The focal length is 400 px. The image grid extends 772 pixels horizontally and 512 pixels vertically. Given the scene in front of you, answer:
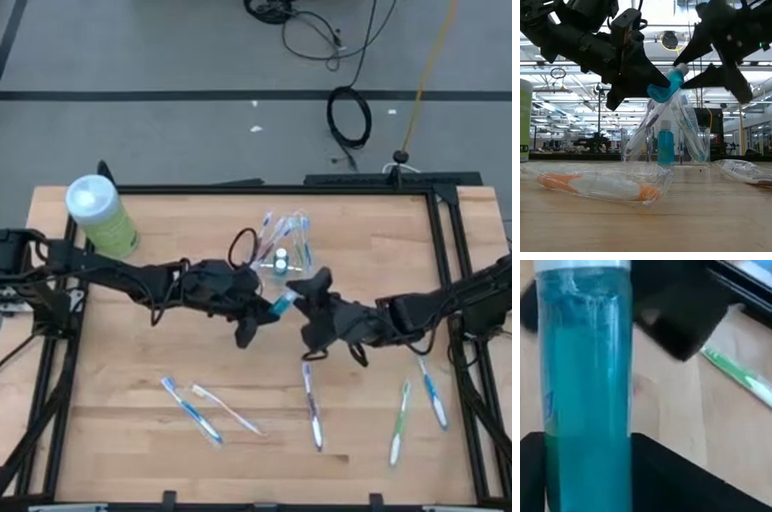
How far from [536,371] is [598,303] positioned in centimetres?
21.4

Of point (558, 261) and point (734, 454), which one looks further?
point (734, 454)

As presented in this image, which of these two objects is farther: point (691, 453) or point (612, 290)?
point (691, 453)

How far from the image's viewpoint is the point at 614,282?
8.1 centimetres

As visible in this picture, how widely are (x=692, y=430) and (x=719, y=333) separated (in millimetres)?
168

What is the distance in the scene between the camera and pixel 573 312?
79 mm

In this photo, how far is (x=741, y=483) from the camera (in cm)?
34.8

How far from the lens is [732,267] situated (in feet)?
1.864

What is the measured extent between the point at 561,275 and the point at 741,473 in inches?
12.08

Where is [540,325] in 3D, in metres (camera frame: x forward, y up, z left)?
(0.083, 0.013, 0.023)

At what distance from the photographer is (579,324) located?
7.9 cm

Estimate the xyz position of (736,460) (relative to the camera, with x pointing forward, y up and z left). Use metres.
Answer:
(0.362, -0.063, -0.073)

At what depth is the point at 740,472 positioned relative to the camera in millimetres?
356

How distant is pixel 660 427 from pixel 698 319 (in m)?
0.183

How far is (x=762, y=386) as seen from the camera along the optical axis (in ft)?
1.479

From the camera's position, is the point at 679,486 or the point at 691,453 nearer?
the point at 679,486

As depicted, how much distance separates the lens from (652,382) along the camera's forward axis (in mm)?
355

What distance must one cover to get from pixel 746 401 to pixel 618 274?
1.180 feet

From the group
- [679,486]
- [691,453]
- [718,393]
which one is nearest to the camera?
[679,486]

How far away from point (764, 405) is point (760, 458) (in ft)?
0.250

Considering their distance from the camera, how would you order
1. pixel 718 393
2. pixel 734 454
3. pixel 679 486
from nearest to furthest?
pixel 679 486 < pixel 734 454 < pixel 718 393

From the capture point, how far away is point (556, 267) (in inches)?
3.09

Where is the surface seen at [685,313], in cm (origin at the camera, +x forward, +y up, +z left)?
(15.0, 2.6, -1.3)
